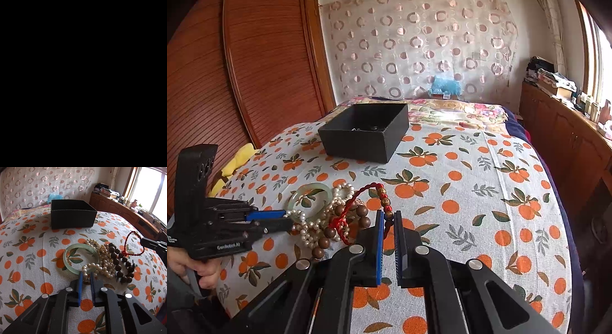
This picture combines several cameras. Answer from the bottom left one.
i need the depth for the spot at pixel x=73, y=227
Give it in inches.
About 8.7 in.

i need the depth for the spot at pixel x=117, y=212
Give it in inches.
About 50.6 in.

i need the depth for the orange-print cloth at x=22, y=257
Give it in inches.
About 5.1 in.

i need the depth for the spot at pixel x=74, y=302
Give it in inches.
About 2.4 in.

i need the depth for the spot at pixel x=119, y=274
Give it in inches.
About 5.3 in.

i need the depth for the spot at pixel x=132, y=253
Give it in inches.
About 7.9 in.

